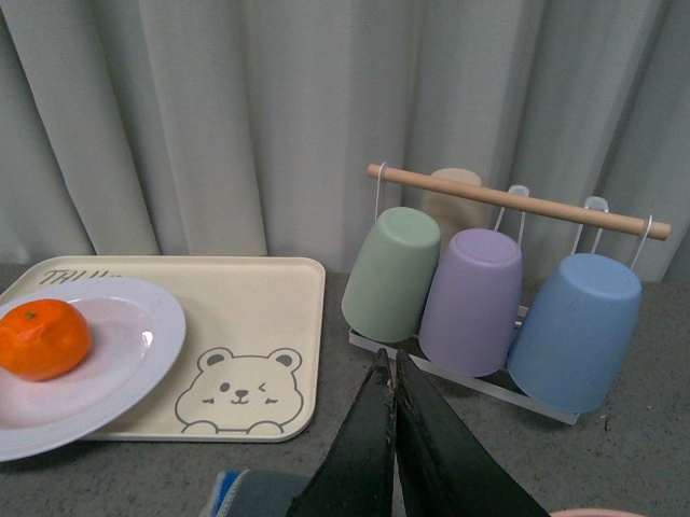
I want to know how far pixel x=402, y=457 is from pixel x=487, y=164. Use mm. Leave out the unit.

451

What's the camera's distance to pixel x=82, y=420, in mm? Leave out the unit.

343

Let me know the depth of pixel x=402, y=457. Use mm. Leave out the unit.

84

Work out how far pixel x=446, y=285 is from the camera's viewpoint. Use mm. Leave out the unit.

326

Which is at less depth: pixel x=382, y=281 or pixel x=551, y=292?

pixel x=551, y=292

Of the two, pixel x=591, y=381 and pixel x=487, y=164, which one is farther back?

pixel x=487, y=164

